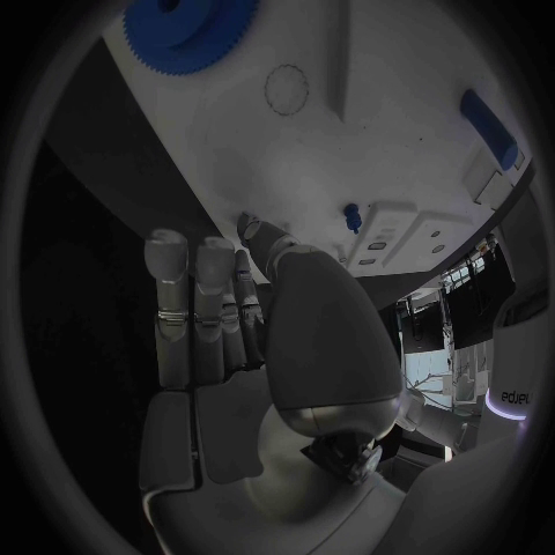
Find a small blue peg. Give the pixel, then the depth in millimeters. column 350, row 215, 126 mm
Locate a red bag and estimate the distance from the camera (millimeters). I don't see any red bag in this image.
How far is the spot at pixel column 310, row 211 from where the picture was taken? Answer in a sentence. The camera is 138 mm from the spot at pixel column 310, row 211.
